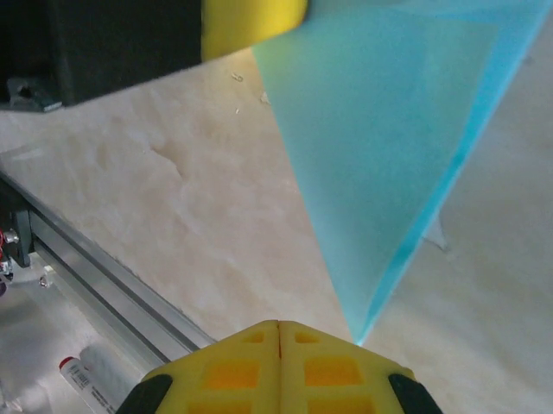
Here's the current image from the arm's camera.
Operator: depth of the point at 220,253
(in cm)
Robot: Roughly 15.4 cm.
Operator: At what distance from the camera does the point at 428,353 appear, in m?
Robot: The point at 428,353 sits about 0.107 m away.
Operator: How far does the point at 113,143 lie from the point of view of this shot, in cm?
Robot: 18.3 cm from the camera.
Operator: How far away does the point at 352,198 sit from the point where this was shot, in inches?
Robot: About 4.3 in from the camera.
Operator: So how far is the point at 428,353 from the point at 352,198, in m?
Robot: About 0.054 m apart.
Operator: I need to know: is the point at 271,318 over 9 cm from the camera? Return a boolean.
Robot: True
